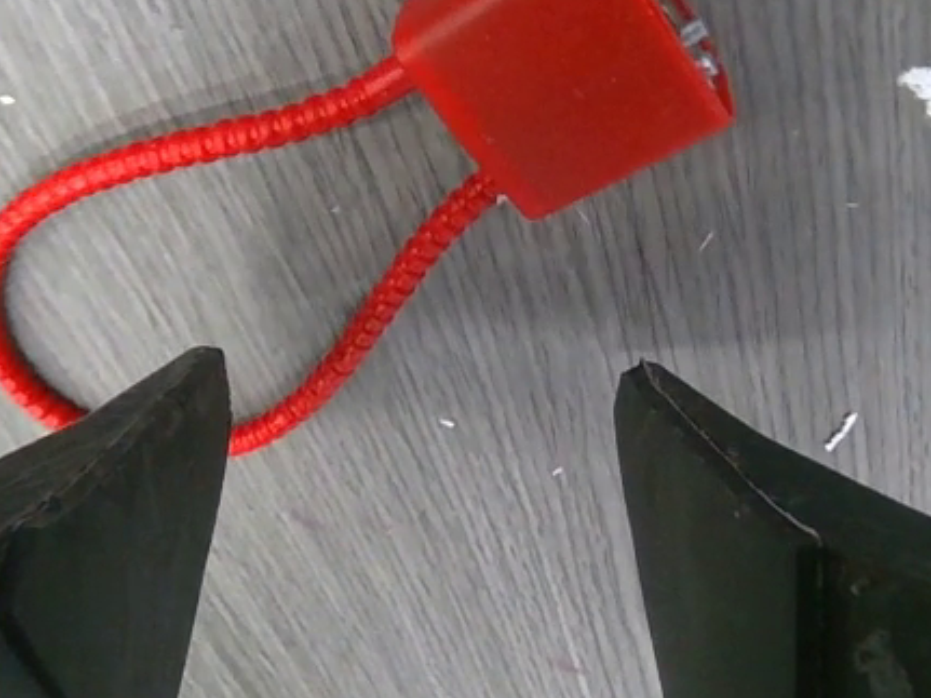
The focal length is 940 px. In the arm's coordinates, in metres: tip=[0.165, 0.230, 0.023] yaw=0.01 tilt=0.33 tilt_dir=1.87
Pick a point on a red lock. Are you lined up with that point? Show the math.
Red lock: at (558, 59)
Where the gripper would land: (429, 322)
Error right in the picture ≈ 0.018 m
Error up in the picture ≈ 0.056 m
Picture right, in the arm's axes = (cos(yaw), sin(yaw)) = (cos(0.01), sin(0.01)) = (1.000, 0.010)
Picture up, in the arm's axes = (-sin(yaw), cos(yaw)) = (-0.010, 1.000)
Move = error right * picture right + error up * picture up = 0.018 * (1.000, 0.010) + 0.056 * (-0.010, 1.000) = (0.017, 0.056) m
New position = tip + move = (0.165, 0.230) + (0.017, 0.056) = (0.182, 0.286) m
Length of the move = sqrt(0.017^2 + 0.056^2) = 0.059 m
Lined up (within 0.02 m)? 0.059 >= 0.02, so no
